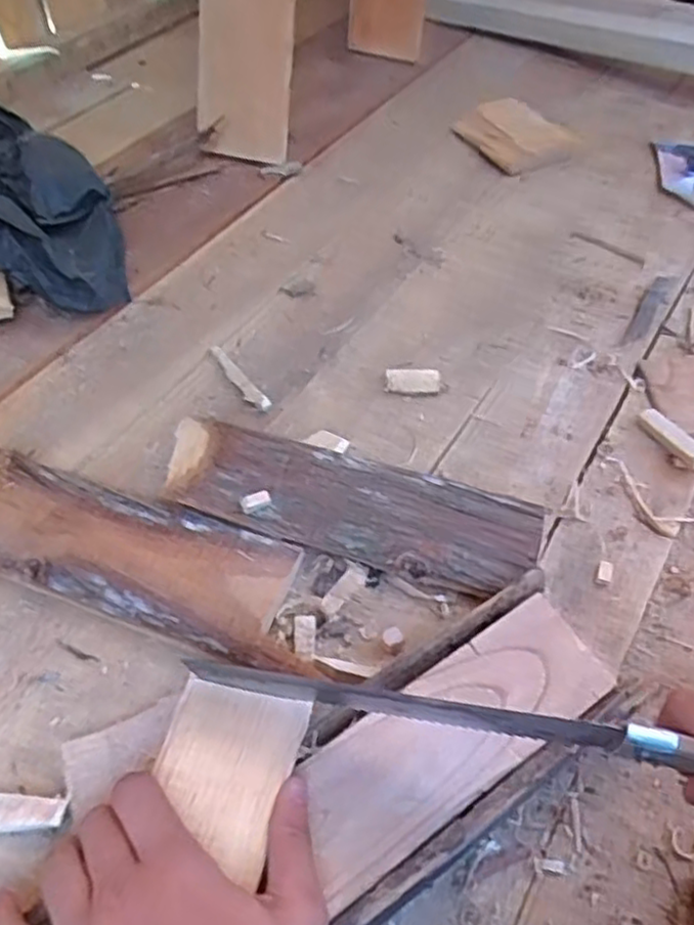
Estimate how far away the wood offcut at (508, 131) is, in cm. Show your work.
Edges: (452, 127), (579, 143)
Real size ≈ 14.1 cm
Apparent size = √((579 - 452)² + (143 - 127)²) = 128 px
Focal length ≈ 730 px
Depth = focal length × real size / apparent size = 730 × 14.1 / 128 = 80.4 cm
